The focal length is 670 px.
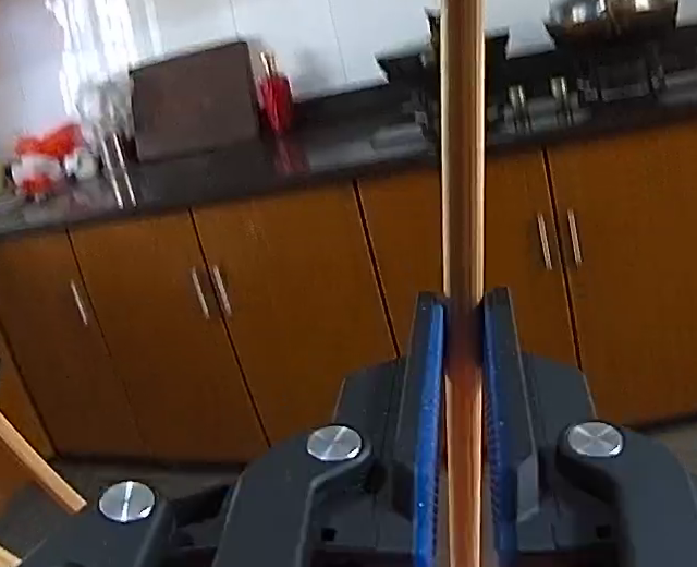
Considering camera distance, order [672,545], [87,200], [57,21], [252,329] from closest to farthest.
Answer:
1. [672,545]
2. [252,329]
3. [87,200]
4. [57,21]

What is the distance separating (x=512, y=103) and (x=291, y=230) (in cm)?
54.8

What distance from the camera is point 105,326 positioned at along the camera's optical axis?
166.0cm

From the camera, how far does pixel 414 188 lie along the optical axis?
4.304ft

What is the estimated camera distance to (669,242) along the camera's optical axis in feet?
4.046

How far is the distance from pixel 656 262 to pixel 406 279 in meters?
0.513

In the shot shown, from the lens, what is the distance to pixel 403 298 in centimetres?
141.1

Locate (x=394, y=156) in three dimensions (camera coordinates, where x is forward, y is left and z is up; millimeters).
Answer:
(1301, -90, 248)

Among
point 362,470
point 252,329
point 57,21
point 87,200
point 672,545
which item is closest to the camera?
point 672,545

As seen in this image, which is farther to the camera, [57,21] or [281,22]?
[57,21]

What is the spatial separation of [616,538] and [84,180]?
7.050 feet

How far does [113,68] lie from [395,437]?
7.232ft

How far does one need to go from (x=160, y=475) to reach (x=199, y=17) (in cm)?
133.4

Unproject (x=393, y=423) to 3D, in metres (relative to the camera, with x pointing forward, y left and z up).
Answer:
(0.090, -0.006, -0.019)

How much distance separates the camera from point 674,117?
113.5 centimetres

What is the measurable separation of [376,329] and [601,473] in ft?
4.552

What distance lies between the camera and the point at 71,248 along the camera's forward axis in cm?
159.6

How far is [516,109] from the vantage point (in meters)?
1.344

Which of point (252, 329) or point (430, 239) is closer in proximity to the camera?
point (430, 239)

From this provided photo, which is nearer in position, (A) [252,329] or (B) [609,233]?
(B) [609,233]

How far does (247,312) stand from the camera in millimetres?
1520

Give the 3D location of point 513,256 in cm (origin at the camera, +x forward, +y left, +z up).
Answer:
(132.3, -32.9, 5.0)

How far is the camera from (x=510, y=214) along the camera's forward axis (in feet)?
4.230
